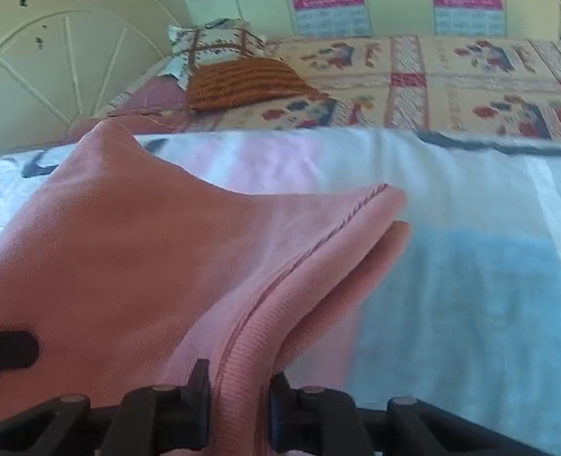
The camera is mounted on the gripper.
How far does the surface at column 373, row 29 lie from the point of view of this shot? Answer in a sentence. The surface at column 373, row 29 has a depth from the camera of 2.08m.
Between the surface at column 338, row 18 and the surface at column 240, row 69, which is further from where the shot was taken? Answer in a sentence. Comparing the surface at column 240, row 69 with the surface at column 338, row 18, the object at greater depth is the surface at column 338, row 18.
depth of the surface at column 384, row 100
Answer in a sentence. The depth of the surface at column 384, row 100 is 1.18m.
